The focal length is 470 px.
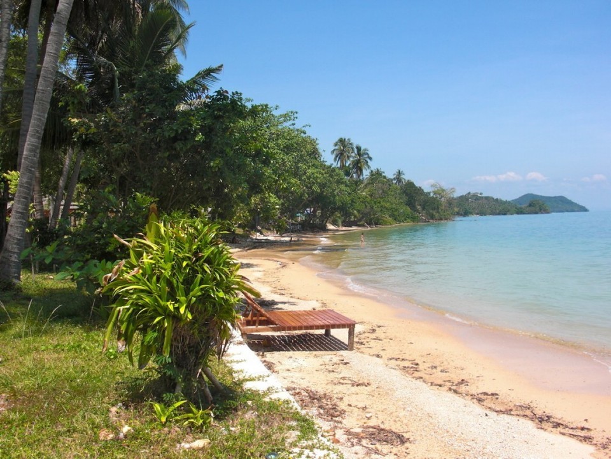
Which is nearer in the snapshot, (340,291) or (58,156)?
(340,291)

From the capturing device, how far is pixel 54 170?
20750mm

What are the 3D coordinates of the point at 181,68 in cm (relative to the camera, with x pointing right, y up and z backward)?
(-420, 545, -1594)

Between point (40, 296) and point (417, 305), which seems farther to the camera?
point (417, 305)

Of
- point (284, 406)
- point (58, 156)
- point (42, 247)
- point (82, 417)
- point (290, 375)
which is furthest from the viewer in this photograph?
point (58, 156)

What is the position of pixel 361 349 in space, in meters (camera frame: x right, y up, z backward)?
(1.00, -2.14, -8.44)

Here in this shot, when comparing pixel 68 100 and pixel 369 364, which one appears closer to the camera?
pixel 369 364

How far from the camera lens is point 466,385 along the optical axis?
6891 millimetres

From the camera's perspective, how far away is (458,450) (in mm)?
4418

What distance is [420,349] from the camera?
8742 mm

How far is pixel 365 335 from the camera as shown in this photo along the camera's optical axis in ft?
31.3

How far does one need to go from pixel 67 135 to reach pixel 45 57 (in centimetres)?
458

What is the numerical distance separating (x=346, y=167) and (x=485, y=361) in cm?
6946

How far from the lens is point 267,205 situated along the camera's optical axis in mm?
26219

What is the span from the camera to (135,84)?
32.2ft

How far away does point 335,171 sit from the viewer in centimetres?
4784

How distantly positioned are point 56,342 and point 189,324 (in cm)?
284

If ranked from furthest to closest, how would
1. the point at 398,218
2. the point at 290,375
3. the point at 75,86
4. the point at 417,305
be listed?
the point at 398,218, the point at 417,305, the point at 75,86, the point at 290,375

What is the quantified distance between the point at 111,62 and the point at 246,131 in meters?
4.56

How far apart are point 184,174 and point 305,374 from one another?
5.26 meters

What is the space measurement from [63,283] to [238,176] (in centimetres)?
428

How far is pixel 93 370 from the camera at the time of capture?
14.9 feet

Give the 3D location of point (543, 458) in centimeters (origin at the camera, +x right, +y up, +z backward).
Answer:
(230, -221, -454)
